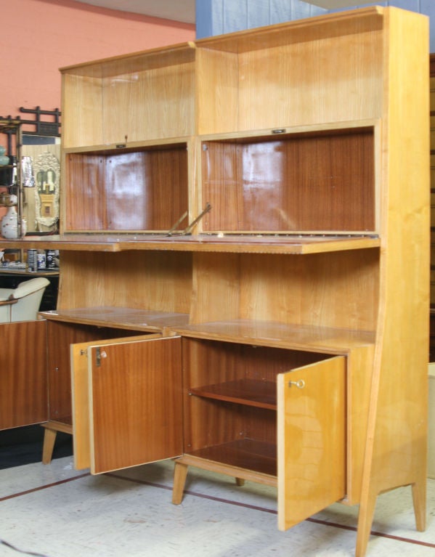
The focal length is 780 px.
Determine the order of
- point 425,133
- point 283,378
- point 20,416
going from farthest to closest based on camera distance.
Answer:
point 20,416
point 425,133
point 283,378

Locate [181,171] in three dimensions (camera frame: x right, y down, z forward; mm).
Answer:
(-184, -557, 4016)

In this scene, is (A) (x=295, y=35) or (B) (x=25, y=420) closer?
(A) (x=295, y=35)

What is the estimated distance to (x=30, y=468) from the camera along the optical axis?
414cm

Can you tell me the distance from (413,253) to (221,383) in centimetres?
113

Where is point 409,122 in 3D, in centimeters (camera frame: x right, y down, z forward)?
(77, -62, 310)

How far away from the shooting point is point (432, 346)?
4.71 m

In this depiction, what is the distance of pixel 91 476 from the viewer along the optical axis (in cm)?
401

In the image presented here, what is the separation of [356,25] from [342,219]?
83cm

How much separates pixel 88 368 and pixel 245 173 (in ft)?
4.17

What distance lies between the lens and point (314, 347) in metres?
3.02

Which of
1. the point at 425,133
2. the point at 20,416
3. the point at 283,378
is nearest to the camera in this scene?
the point at 283,378

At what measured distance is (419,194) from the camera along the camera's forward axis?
318cm

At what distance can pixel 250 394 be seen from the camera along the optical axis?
138 inches

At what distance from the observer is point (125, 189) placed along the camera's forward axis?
431cm

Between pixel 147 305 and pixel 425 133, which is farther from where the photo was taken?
pixel 147 305

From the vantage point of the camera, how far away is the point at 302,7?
173 inches

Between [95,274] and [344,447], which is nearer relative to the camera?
[344,447]

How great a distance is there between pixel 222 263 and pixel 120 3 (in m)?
5.46

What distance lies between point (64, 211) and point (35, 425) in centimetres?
144

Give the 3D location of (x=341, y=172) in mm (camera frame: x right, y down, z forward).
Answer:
(553, -472, 3455)

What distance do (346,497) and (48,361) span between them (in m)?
1.88

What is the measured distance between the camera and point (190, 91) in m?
3.93
